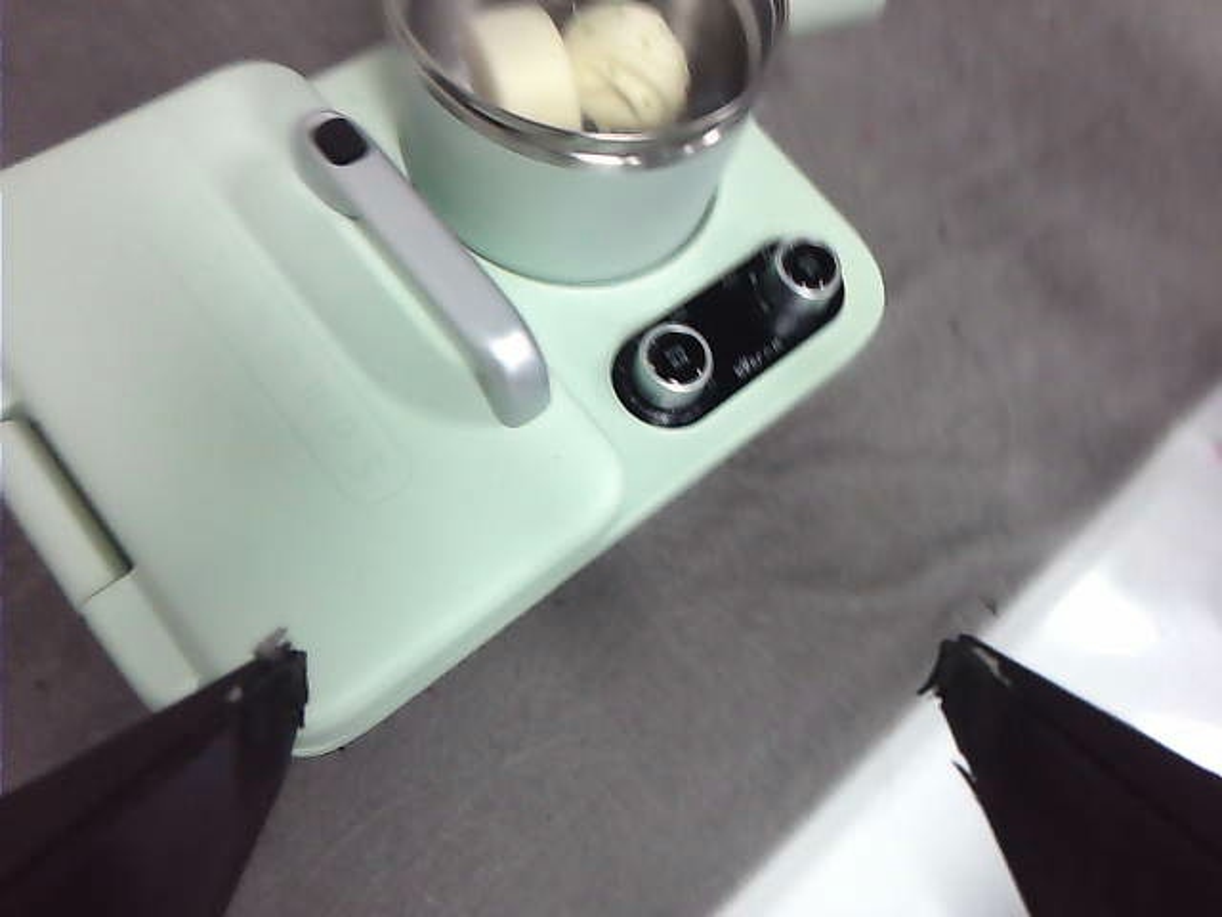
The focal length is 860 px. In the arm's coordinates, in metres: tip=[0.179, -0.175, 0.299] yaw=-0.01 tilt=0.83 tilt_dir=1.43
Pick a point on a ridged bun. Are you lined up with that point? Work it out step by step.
Ridged bun: at (629, 60)
Going straight down, the gripper lands at: (537, 817)
Error right in the picture ≈ 0.019 m
Error up in the picture ≈ 0.284 m
Picture right, in the arm's axes = (cos(yaw), sin(yaw)) = (cos(-0.01), sin(-0.01)) = (1.000, -0.010)
Picture up, in the arm's axes = (-sin(yaw), cos(yaw)) = (0.010, 1.000)
Move = error right · picture right + error up · picture up = 0.019 · (1.000, -0.010) + 0.284 · (0.010, 1.000) = (0.022, 0.284) m
Target = tip + move = (0.179, -0.175) + (0.022, 0.284) = (0.201, 0.109) m
Length of the move = √(0.022² + 0.284²) = 0.285 m
Lined up (within 0.02 m)? 0.285 ≥ 0.02, so no
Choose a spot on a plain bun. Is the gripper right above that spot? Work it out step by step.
Plain bun: at (518, 56)
Going straight down, the gripper lands at: (537, 817)
Error right in the picture ≈ -0.026 m
Error up in the picture ≈ 0.272 m
Picture right, in the arm's axes = (cos(yaw), sin(yaw)) = (cos(-0.01), sin(-0.01)) = (1.000, -0.010)
Picture up, in the arm's axes = (-sin(yaw), cos(yaw)) = (0.010, 1.000)
Move = error right · picture right + error up · picture up = -0.026 · (1.000, -0.010) + 0.272 · (0.010, 1.000) = (-0.023, 0.272) m
Target = tip + move = (0.179, -0.175) + (-0.023, 0.272) = (0.156, 0.097) m
Length of the move = √((-0.023)² + 0.272²) = 0.273 m
Lined up (within 0.02 m)? 0.273 ≥ 0.02, so no
